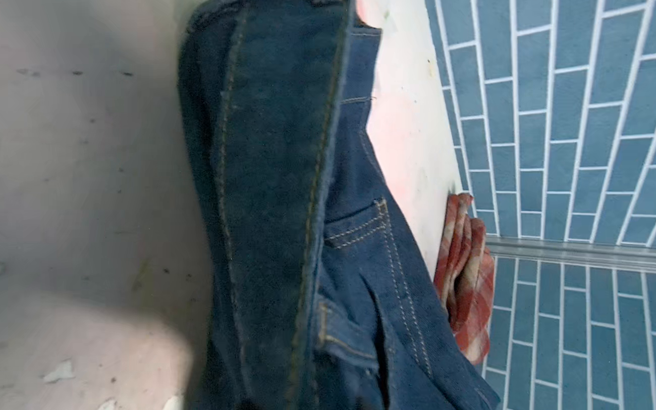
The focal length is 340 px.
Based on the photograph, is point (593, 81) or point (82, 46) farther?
point (593, 81)

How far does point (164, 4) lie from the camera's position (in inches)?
5.21

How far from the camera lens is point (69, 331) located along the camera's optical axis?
0.105 meters

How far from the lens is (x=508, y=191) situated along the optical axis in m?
0.685

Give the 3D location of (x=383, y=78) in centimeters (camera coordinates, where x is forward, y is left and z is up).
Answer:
(32.5, -5.0, 10.9)

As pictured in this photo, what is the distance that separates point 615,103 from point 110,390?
62.2 cm

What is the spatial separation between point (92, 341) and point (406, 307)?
0.185 m

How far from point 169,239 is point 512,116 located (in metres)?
0.561

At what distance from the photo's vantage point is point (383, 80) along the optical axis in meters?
0.325

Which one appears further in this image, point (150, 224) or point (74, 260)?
point (150, 224)

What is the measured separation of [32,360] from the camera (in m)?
0.096

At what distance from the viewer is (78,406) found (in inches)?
4.21

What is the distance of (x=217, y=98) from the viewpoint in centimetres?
12.6

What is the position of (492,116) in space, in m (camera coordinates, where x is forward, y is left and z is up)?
(0.563, -0.257, 0.129)

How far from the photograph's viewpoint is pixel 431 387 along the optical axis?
222mm

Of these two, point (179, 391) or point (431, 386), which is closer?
point (179, 391)

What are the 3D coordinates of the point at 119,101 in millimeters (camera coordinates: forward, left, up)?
(118, 76, 35)

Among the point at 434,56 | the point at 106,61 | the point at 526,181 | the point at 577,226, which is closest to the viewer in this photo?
the point at 106,61

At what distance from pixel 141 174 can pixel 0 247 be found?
4.7cm

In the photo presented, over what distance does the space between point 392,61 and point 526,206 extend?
50.7cm

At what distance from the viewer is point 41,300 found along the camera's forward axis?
0.098 metres

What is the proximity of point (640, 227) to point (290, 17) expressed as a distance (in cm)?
78.6

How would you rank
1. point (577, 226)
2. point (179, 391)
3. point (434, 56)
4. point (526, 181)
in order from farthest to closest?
point (577, 226) > point (526, 181) > point (434, 56) > point (179, 391)
